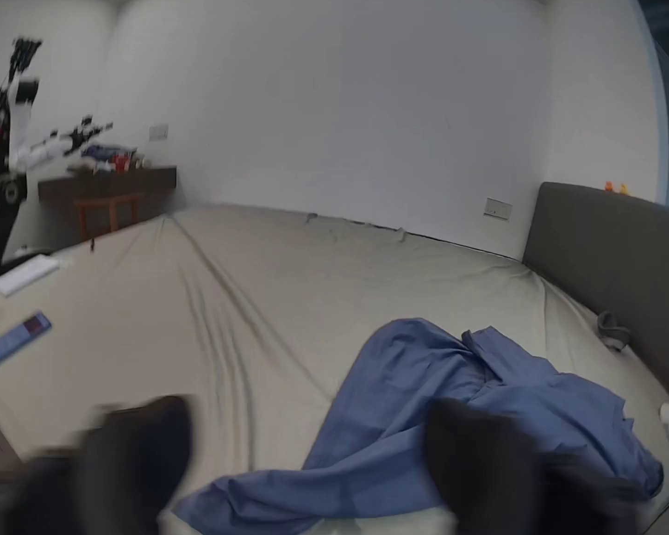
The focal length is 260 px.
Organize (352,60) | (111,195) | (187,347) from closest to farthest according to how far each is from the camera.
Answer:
(187,347) → (111,195) → (352,60)

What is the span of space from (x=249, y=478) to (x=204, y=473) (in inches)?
1.97

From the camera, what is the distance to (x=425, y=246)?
1.19 meters

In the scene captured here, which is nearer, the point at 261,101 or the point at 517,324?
the point at 517,324

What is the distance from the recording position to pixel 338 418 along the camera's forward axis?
28.1 cm

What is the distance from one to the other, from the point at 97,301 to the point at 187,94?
1.54m

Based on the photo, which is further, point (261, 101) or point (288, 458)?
point (261, 101)

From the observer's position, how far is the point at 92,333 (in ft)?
1.02

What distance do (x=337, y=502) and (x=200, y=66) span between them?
1993 mm

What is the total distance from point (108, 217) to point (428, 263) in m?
1.62

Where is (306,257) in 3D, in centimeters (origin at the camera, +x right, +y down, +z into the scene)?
(-8.5, -3.1, 80.2)

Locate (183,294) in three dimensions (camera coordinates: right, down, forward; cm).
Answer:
(-31.5, 5.4, 48.8)

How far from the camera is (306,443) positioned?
0.25 m

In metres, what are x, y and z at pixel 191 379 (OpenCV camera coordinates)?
(-0.190, 0.150, 0.297)

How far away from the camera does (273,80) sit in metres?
1.23

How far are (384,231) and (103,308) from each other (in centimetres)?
122.8

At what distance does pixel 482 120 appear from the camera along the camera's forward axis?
1.17 m

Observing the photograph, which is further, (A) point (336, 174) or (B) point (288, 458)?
(A) point (336, 174)

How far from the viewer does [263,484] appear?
181mm

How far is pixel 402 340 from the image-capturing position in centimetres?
43.5

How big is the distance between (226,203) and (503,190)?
64.81 inches

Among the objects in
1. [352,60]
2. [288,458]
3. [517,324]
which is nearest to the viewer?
[288,458]

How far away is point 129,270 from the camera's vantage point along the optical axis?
1.771ft
